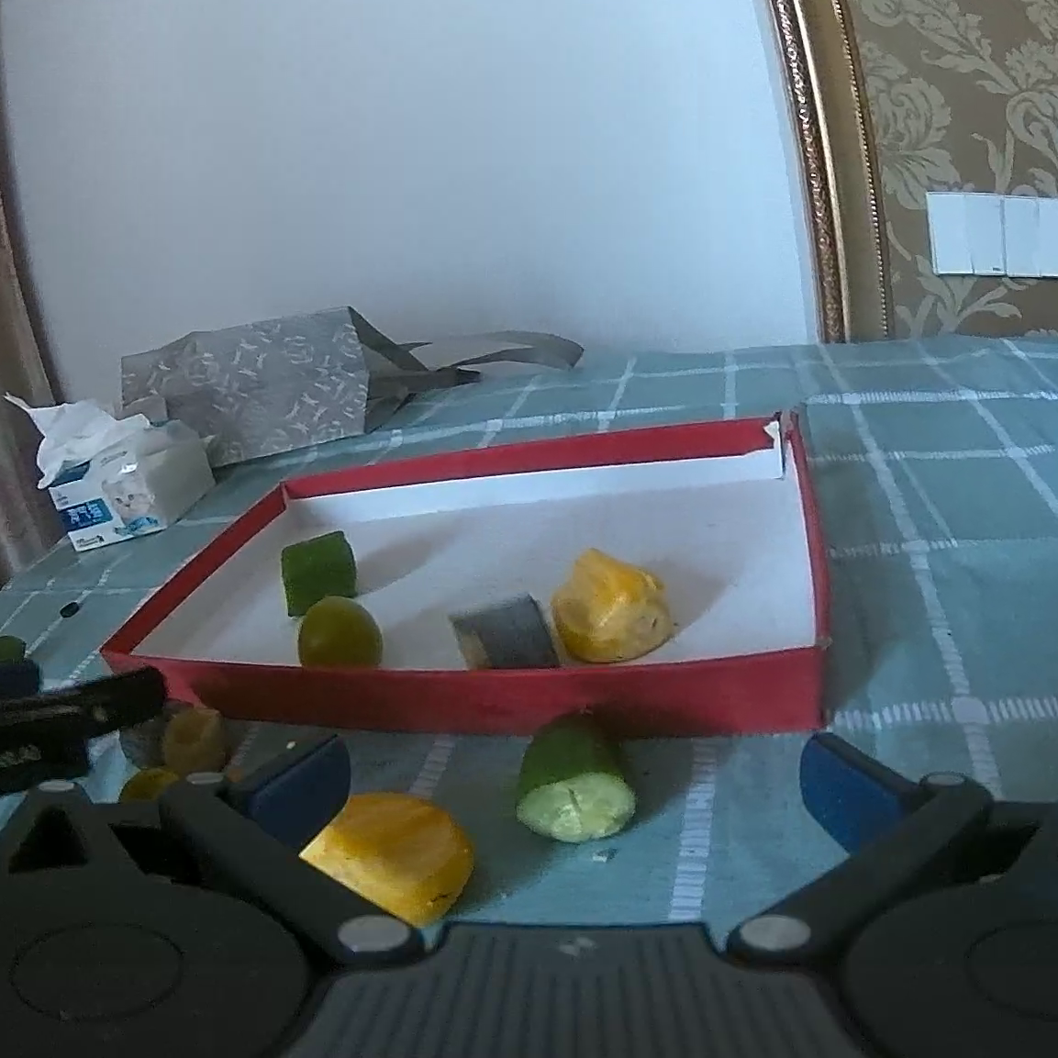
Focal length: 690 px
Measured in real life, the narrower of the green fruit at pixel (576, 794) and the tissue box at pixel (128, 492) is the green fruit.
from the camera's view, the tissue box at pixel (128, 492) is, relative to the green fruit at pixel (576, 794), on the left.
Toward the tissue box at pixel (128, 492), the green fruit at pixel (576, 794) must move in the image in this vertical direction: up.
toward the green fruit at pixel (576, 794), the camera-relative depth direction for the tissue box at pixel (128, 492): closer
